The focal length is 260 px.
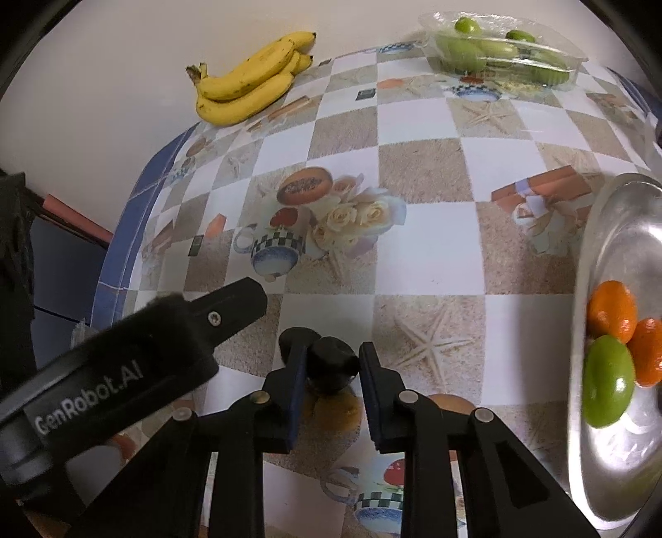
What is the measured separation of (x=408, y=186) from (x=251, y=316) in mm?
135

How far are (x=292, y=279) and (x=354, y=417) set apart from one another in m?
0.102

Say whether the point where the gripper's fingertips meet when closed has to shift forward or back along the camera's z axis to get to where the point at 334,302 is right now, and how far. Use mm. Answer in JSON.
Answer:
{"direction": "forward", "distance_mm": 32}

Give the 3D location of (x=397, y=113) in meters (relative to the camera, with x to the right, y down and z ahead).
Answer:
(0.061, -0.154, 0.185)

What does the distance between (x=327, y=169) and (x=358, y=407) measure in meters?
0.179

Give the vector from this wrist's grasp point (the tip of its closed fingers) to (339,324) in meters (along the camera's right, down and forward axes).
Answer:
(0.005, -0.012, 0.026)

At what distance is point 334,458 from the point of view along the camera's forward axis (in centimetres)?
12.9

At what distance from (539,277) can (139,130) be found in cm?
77.5

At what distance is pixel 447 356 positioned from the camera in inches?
4.88

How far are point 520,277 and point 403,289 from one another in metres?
0.073

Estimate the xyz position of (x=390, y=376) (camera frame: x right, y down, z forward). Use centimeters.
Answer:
(2.2, 3.4, 8.8)

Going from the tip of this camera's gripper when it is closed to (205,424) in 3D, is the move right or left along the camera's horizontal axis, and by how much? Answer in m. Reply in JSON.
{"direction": "left", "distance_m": 0.040}

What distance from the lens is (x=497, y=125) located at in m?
0.143

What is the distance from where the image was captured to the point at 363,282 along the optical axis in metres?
0.157

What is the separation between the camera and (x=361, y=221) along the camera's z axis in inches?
6.64

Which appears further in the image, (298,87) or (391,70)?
(298,87)

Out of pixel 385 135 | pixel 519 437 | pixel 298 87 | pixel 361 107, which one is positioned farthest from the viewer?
pixel 298 87

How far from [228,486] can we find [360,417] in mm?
97

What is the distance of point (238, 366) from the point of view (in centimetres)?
17.7

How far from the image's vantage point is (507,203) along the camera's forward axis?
0.129m

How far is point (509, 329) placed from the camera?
0.113 metres

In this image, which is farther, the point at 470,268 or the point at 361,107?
the point at 361,107

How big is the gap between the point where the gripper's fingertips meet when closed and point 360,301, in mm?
40

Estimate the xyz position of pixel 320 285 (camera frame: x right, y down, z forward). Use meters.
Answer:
(-0.007, 0.000, 0.169)

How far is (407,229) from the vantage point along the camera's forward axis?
154mm

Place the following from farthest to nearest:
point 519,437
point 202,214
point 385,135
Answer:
point 202,214
point 385,135
point 519,437

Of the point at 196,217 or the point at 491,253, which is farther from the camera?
the point at 196,217
